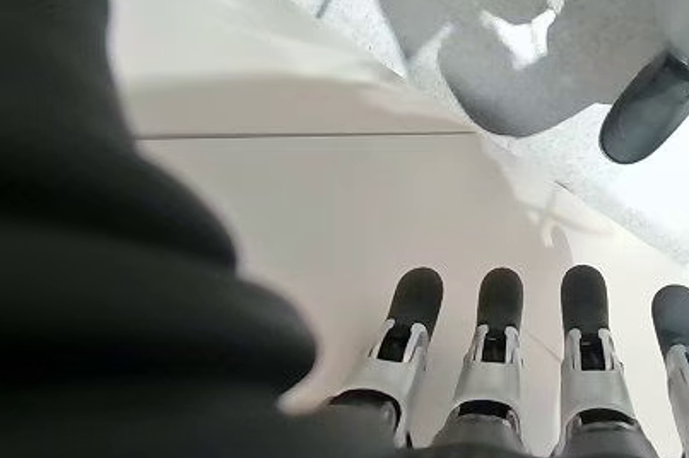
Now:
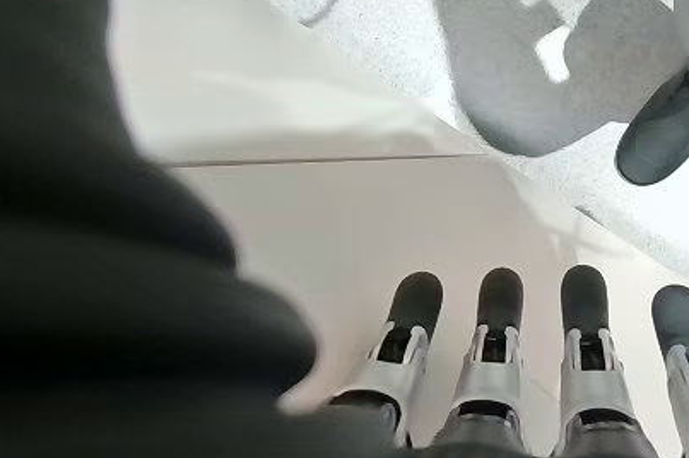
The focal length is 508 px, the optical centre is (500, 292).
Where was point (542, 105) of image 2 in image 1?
[529, 85]
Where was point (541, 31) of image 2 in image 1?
[528, 12]
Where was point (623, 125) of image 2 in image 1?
[607, 106]
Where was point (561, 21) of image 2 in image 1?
[548, 2]
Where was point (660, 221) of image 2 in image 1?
[641, 198]
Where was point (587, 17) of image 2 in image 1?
out of view
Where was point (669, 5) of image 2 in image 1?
out of view
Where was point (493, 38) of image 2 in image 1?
[481, 18]
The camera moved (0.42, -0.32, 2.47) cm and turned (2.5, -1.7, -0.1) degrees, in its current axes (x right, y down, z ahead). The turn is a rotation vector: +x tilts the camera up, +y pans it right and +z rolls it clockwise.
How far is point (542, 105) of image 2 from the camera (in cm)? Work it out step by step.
Same point in image 1: (529, 85)
Lens distortion: small
Corrected for the turn = (529, 85) rotated by (-2.5, 1.7, 0.1) degrees = (544, 110)
Parallax in y = 110 - 105 = 5 px, too small to triangulate
Estimated depth ≈ 55.2 cm
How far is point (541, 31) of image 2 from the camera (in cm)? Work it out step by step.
Same point in image 1: (528, 12)
Lens distortion: small
Corrected for the turn = (528, 12) rotated by (-2.5, 1.7, 0.1) degrees = (543, 40)
Parallax in y = 40 - 31 = 9 px, too small to triangulate
Estimated depth ≈ 52.2 cm
